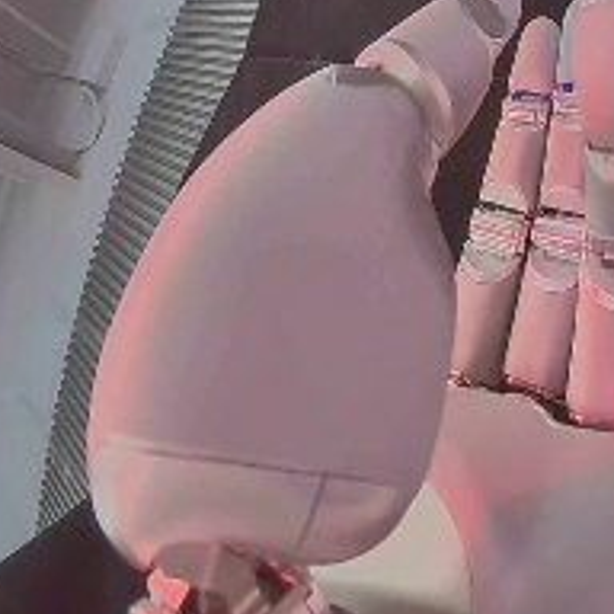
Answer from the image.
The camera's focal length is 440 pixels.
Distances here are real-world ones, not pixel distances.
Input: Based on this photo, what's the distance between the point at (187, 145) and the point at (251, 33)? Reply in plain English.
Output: 0.31 metres
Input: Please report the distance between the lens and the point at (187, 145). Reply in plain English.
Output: That's 1.18 metres.
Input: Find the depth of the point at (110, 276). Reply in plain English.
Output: Around 1.34 metres.
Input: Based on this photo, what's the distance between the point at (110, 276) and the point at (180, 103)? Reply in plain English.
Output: Somewhere around 0.48 metres.
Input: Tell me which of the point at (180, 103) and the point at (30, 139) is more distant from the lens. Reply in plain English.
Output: the point at (30, 139)
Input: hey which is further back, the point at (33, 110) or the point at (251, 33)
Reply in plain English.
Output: The point at (33, 110) is the more distant one.
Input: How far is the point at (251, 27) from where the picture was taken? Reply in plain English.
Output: Roughly 1.09 metres.
